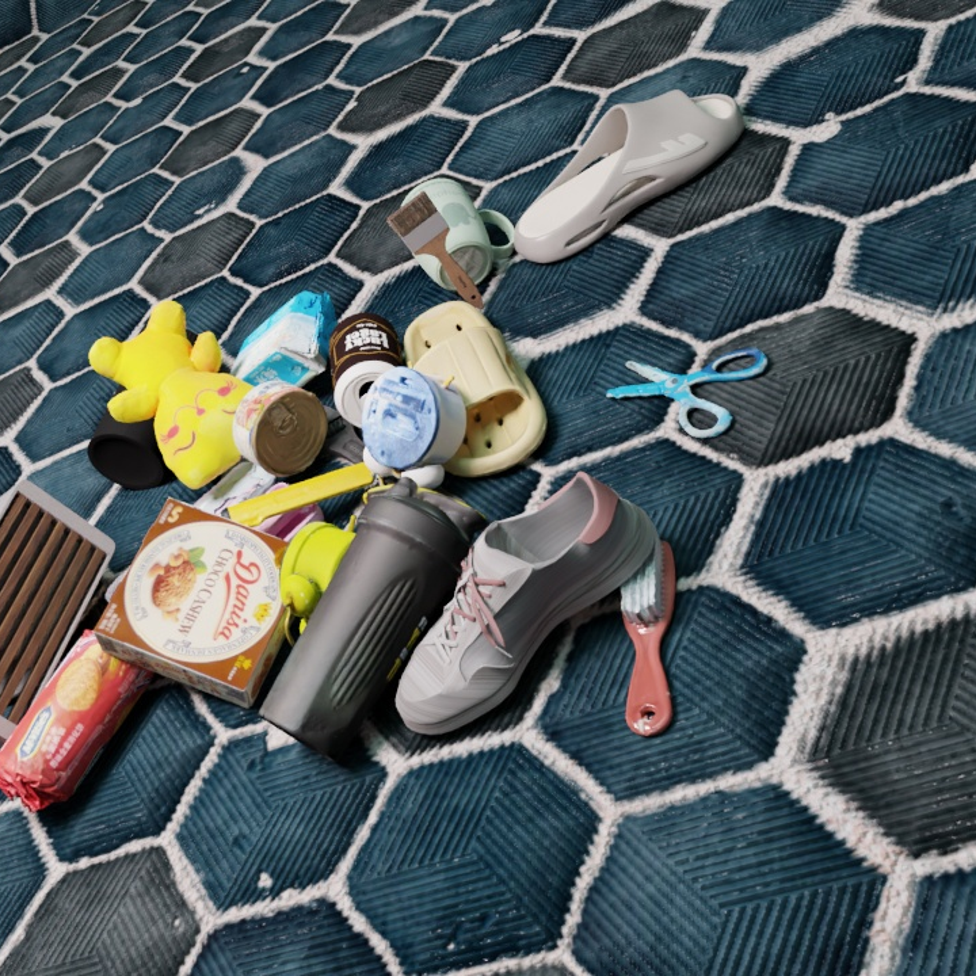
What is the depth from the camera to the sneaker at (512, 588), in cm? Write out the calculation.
Edge pixels: (402, 720), (633, 503)
Actual size across the view: about 23.1 cm
Apparent size = sqrt((633 - 402)^2 + (720 - 503)^2) = 317 px
Focal length: about 1240 px
Distance from the camera = focal length * actual size / apparent size = 1240 * 23.1 / 317 = 90.4 cm
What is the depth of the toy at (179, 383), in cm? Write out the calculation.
Edge pixels: (102, 337), (206, 485)
Actual size across the view: about 18.5 cm
Apparent size = sqrt((206 - 102)^2 + (485 - 337)^2) = 181 px
Distance from the camera = focal length * actual size / apparent size = 1240 * 18.5 / 181 = 126.7 cm
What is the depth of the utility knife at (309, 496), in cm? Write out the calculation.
Edge pixels: (231, 520), (369, 469)
Actual size across the view: about 13.4 cm
Apparent size = sqrt((369 - 231)^2 + (520 - 469)^2) = 147 px
Distance from the camera = focal length * actual size / apparent size = 1240 * 13.4 / 147 = 113.0 cm
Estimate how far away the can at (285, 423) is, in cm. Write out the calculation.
Edge pixels: (231, 427), (327, 427)
Actual size across the view: about 9.2 cm
Apparent size = 327 - 231 = 96 px
Distance from the camera = focal length * actual size / apparent size = 1240 * 9.2 / 96 = 118.8 cm
